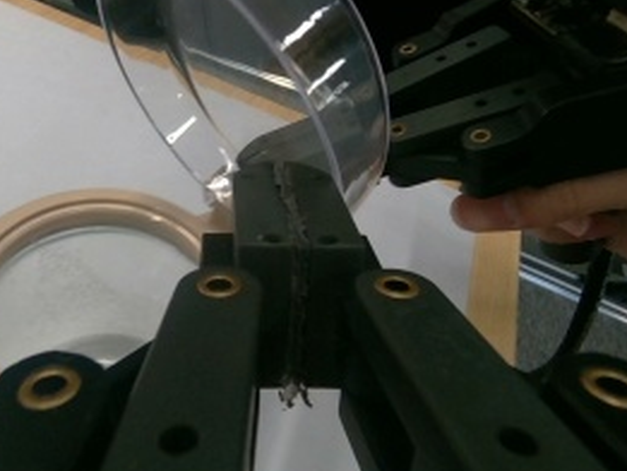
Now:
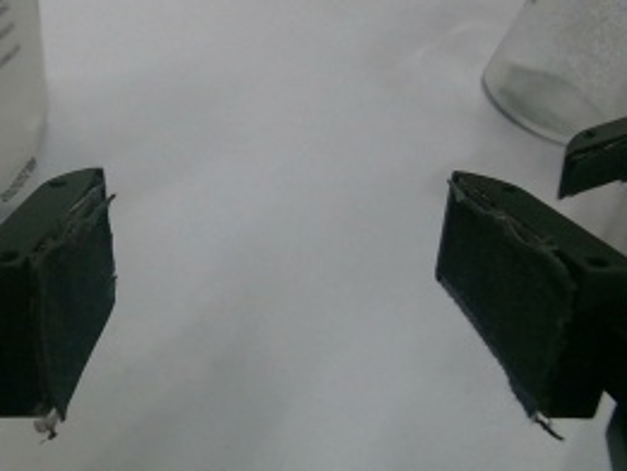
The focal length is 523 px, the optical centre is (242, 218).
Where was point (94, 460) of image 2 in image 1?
out of view
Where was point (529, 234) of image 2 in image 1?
on the gripper
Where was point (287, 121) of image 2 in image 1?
out of view
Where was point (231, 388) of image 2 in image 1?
out of view
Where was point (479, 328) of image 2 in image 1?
on the gripper
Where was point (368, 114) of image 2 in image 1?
out of view
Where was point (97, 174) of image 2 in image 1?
on the gripper
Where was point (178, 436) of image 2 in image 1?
out of view
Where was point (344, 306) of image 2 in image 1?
out of view
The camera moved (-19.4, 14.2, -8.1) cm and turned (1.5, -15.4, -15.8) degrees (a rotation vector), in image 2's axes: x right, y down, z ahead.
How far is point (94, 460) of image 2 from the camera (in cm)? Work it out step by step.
Same point in image 1: out of view, so can't triangulate
Depth ≈ 14.1 cm
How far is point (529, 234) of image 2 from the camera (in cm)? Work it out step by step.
Same point in image 1: it moves with the camera, so can't triangulate
Depth ≈ 8.2 cm
